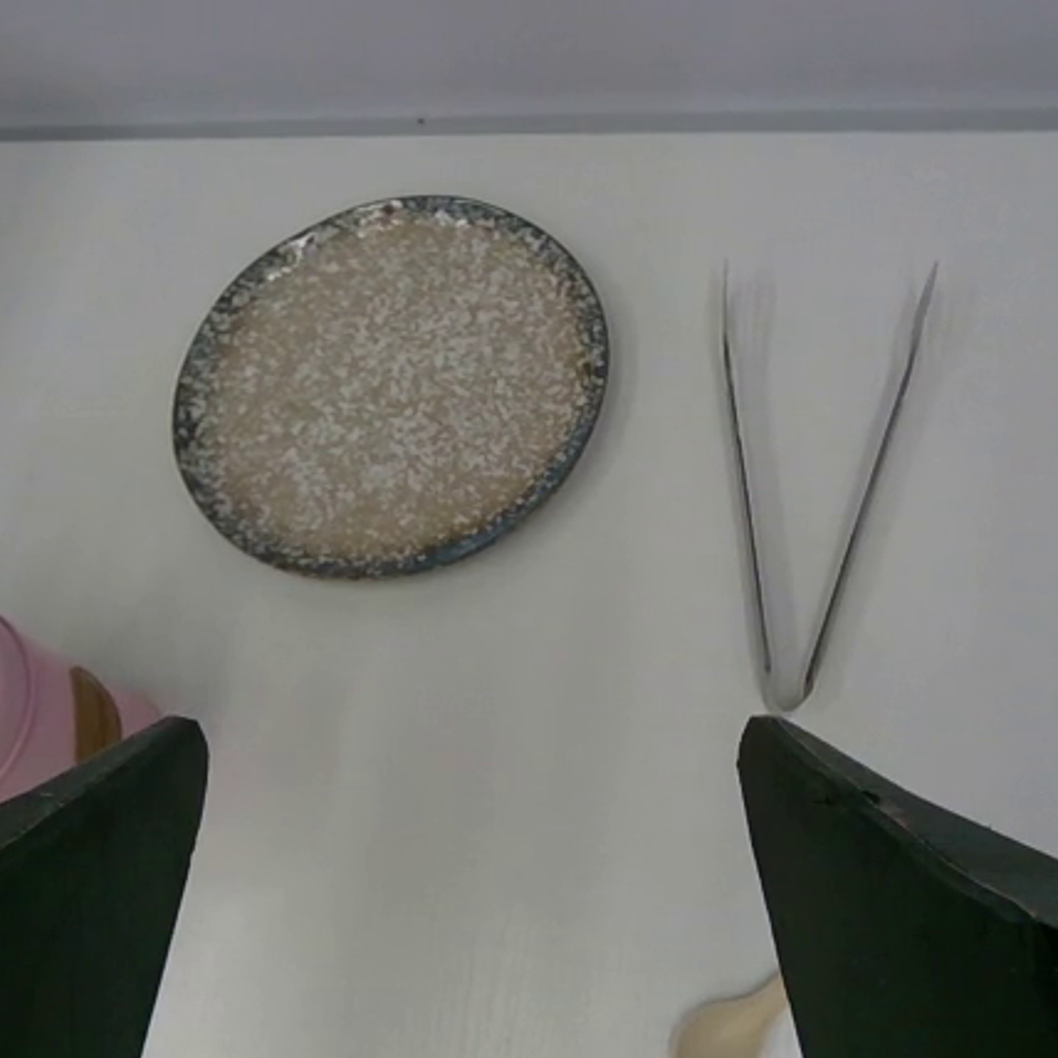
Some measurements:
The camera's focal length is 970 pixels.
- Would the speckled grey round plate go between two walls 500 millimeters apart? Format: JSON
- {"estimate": true}
